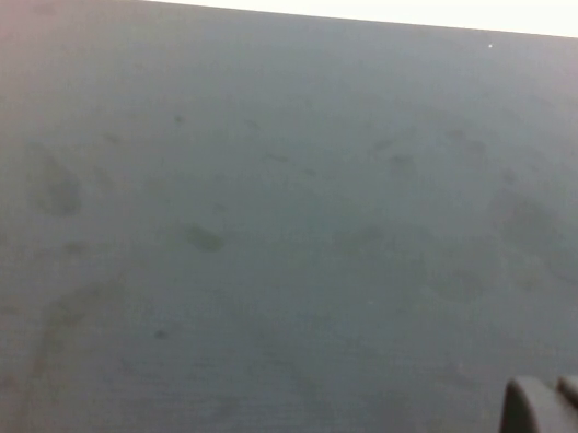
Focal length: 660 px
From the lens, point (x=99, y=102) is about 362mm away.
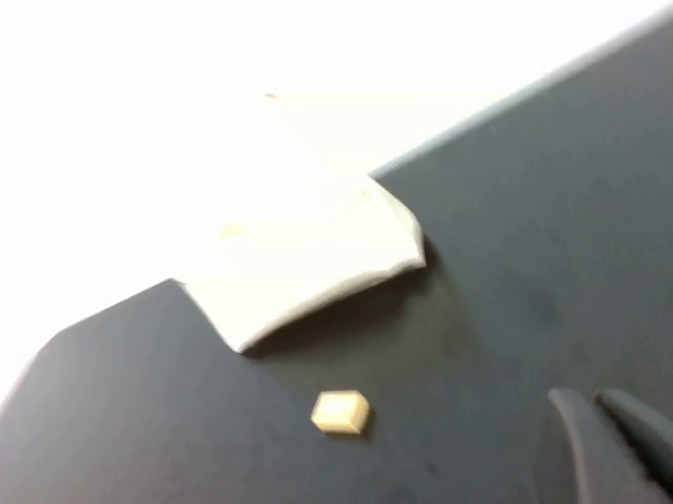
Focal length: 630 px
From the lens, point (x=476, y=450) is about 316mm away.
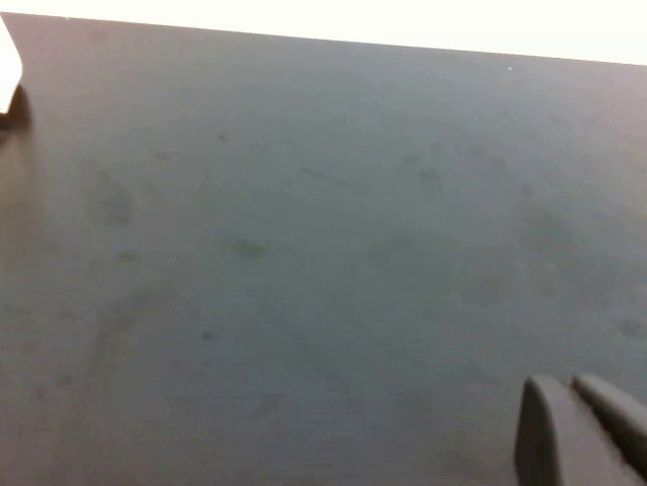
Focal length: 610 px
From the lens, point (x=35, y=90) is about 360mm away.
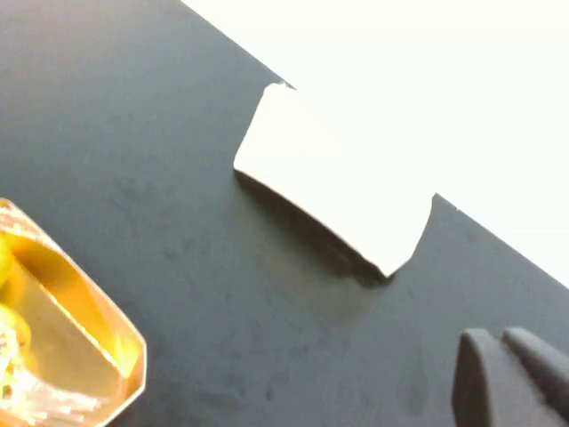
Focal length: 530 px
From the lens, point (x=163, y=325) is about 359mm away.
